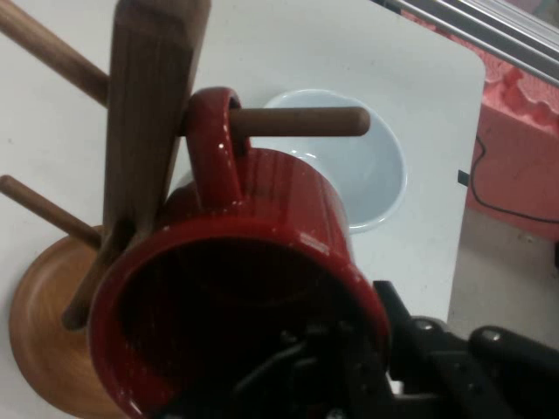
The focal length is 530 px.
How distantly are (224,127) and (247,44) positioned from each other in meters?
0.429

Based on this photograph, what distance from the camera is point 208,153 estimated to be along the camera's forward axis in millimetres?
150

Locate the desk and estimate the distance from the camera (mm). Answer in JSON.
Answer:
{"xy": [288, 44], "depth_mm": 576}

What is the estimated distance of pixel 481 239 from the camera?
125.2 cm

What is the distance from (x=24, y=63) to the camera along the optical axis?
46.9 centimetres

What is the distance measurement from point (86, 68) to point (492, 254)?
1.221 meters

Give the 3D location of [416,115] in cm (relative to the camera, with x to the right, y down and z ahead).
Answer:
(15.0, -10.3, 58.4)

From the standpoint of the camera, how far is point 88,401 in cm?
35.8

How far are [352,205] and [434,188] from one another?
125 mm

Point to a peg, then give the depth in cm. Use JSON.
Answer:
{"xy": [306, 120], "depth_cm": 16.0}

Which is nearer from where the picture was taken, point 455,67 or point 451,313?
point 455,67

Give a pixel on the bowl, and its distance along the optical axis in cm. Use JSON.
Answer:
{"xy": [376, 167], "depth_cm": 47.4}

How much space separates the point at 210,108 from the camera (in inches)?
6.38

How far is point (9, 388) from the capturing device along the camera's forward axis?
13.95 inches

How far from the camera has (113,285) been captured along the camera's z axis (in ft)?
0.475

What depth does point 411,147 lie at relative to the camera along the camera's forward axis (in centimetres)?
56.0

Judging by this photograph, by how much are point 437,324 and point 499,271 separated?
1179mm

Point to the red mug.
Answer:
[288,201]

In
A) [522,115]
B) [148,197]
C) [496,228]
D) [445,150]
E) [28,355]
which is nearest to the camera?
[148,197]

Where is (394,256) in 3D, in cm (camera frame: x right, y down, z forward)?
(10.6, 4.4, 49.2)

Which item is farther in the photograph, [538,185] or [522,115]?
[538,185]
